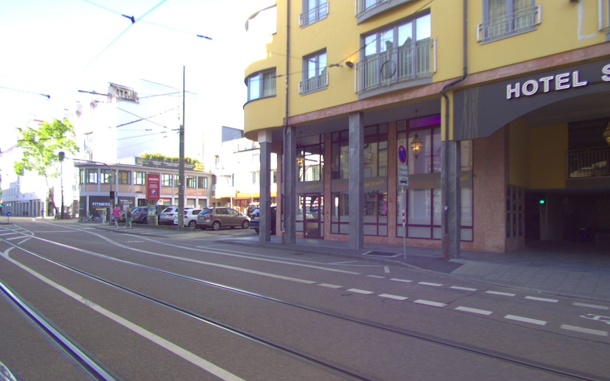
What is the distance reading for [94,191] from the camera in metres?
42.7

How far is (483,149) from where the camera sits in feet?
42.7

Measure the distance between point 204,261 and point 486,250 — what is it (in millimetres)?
9551

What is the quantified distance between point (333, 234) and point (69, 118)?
198 feet

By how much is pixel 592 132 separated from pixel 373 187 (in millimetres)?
11294

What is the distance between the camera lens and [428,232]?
46.9 feet

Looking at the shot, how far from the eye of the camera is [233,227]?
87.2 feet

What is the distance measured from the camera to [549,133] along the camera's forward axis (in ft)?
49.7

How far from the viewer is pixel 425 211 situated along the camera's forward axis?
47.6 feet

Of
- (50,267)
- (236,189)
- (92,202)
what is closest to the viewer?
(50,267)

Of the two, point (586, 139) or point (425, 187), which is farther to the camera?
point (586, 139)

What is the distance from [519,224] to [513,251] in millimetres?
1417

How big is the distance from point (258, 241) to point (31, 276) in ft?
31.5

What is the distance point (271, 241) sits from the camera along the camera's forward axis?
16.8 metres

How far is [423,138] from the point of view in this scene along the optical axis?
14656 mm

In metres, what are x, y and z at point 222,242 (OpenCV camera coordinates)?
(-3.98, 2.43, 17.77)

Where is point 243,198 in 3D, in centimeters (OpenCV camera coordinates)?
(-852, 114, 5133)

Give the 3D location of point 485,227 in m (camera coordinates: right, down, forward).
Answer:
(6.37, 1.28, 12.84)

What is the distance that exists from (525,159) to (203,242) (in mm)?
15149

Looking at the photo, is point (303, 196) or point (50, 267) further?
point (303, 196)

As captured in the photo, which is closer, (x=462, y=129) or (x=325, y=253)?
(x=462, y=129)

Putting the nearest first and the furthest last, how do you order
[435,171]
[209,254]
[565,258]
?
[565,258]
[209,254]
[435,171]

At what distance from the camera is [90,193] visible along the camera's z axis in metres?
42.7
